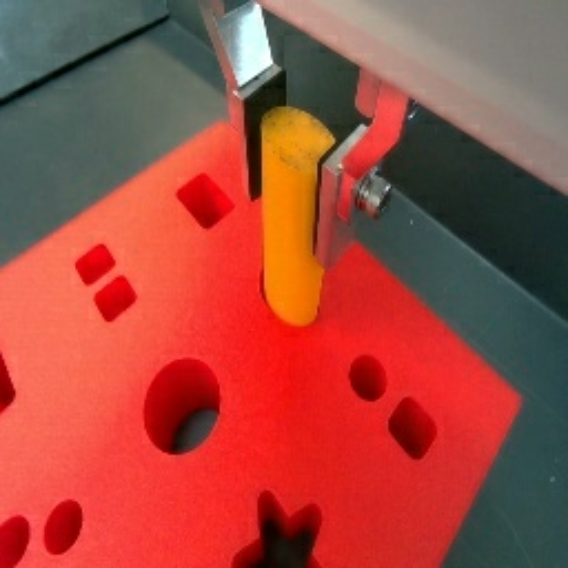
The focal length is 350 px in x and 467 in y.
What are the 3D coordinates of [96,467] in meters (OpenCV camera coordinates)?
(-0.077, 0.059, 0.146)

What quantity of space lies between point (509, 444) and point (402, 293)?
0.096 m

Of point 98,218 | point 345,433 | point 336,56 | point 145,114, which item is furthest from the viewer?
point 145,114

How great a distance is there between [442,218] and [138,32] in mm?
373

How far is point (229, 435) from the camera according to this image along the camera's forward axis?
15.3cm

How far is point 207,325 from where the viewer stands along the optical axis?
179 mm

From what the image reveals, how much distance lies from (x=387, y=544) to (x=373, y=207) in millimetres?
99

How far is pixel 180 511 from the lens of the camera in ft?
0.456

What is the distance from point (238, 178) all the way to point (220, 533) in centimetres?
15.8

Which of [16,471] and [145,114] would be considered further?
[145,114]

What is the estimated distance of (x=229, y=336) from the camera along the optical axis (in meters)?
0.176

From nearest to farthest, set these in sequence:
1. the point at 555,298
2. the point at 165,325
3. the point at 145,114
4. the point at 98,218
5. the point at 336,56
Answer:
1. the point at 165,325
2. the point at 98,218
3. the point at 555,298
4. the point at 336,56
5. the point at 145,114

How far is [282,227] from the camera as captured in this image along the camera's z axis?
137mm

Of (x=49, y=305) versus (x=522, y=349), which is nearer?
(x=49, y=305)

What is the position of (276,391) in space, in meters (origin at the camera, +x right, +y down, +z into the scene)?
(-0.001, 0.038, 0.163)

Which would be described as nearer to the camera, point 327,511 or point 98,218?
point 327,511

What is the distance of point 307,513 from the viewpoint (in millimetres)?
145

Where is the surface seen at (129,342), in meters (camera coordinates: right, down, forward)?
(-0.074, 0.022, 0.174)

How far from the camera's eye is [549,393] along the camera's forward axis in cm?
21.6

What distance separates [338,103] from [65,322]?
244 millimetres

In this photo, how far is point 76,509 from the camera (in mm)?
143

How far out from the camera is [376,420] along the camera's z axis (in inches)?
6.19

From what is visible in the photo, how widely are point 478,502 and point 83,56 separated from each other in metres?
0.467
